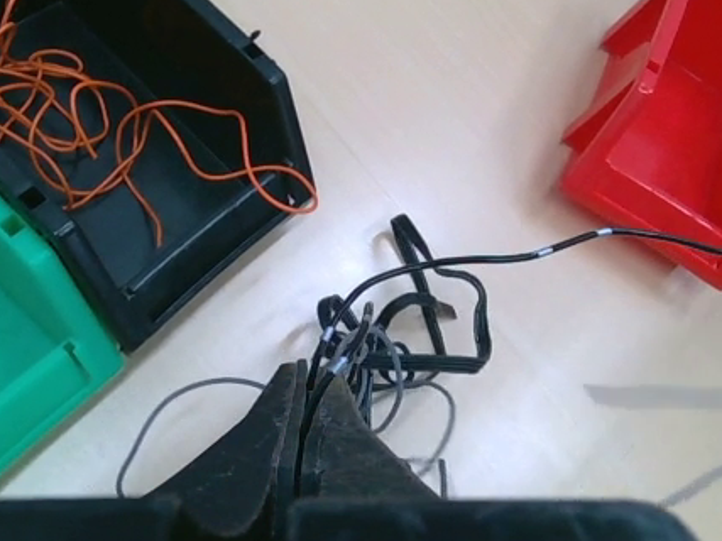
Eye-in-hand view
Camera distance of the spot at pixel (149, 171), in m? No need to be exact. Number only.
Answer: 0.32
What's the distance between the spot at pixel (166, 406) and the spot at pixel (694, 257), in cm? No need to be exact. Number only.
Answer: 30
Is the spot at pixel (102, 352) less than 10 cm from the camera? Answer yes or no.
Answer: No
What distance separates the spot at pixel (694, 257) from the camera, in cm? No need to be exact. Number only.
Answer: 38
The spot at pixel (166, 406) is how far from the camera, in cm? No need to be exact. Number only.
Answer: 30
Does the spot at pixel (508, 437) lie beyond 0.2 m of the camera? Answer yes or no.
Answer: Yes
